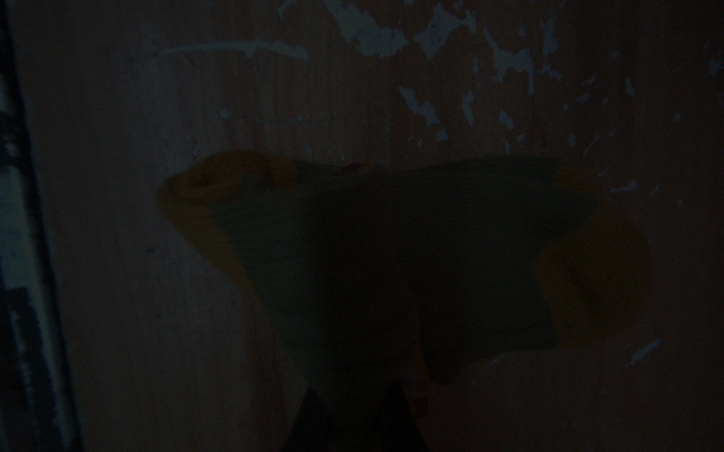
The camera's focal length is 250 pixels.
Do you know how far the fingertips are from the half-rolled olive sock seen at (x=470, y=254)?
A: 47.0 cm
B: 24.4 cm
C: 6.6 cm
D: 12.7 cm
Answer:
C
